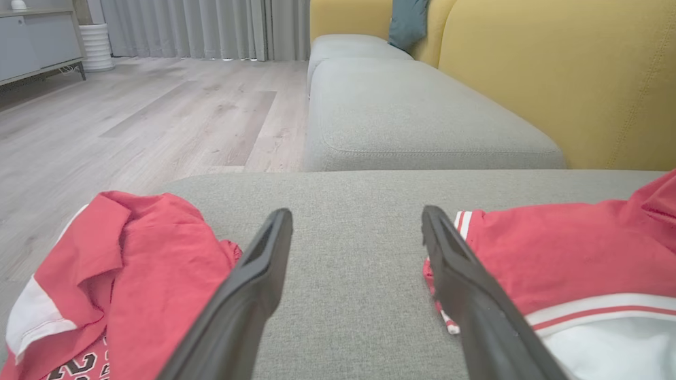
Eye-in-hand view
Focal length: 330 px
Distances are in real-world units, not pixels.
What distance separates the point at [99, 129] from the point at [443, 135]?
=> 5.6 ft
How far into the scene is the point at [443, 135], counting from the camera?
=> 2.3 ft
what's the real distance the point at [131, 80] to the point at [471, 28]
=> 8.2 ft
